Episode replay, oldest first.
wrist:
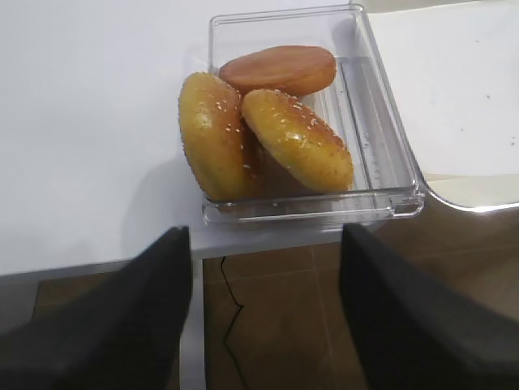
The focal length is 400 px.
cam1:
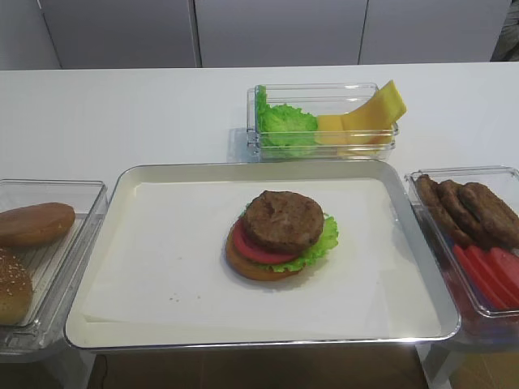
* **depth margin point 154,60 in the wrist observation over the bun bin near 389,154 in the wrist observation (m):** 0.108
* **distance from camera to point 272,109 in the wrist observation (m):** 0.228
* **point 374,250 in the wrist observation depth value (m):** 0.099
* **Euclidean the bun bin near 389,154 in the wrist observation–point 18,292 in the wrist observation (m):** 1.091
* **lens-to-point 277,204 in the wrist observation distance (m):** 0.240
